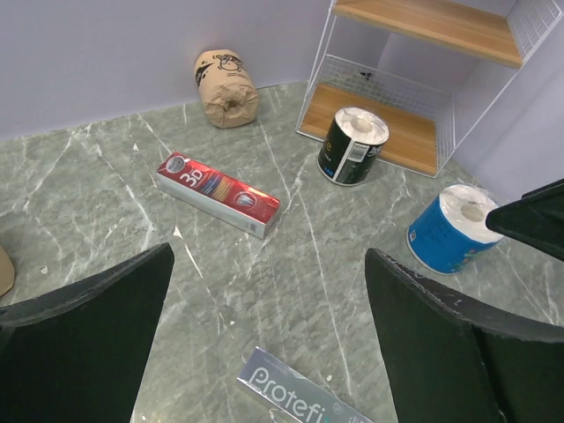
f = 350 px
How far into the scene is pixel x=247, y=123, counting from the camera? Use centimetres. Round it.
It's roughly 70 cm from the lens.

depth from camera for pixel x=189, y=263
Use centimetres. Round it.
About 49 cm from the camera.

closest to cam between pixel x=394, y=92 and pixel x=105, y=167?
That's pixel x=105, y=167.

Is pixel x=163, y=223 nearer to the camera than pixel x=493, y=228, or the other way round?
Pixel x=493, y=228, by the look of it.

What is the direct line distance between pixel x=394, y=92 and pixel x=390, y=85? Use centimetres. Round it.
approx 2 cm

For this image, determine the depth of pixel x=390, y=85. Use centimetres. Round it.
The camera is 88 cm from pixel x=390, y=85.

